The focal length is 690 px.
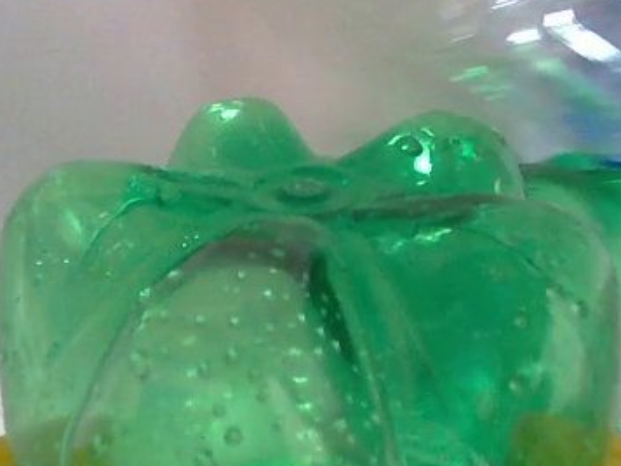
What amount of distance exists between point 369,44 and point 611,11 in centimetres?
6.2

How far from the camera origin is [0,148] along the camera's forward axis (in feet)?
0.47

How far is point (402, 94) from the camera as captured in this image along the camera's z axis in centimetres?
17.7

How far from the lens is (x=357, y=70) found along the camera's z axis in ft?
0.56

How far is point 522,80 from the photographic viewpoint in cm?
13.8

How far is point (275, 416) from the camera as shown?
0.200 ft

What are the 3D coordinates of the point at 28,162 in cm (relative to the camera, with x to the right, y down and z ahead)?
(-6.1, -1.5, 14.6)

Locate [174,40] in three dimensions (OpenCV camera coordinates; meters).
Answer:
(-0.031, -0.044, 0.152)

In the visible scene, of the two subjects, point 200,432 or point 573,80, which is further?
point 573,80

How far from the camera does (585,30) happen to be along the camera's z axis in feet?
0.41

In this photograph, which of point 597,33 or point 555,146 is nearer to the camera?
point 597,33

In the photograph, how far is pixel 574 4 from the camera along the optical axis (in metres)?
0.12

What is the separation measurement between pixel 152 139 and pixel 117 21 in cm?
2.7

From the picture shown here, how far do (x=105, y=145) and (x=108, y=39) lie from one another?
0.076ft

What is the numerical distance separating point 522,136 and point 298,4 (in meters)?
0.07

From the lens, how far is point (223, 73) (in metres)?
0.16

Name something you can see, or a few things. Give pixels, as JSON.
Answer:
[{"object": "green bottle", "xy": [305, 376]}]

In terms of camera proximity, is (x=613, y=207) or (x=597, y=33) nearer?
(x=597, y=33)
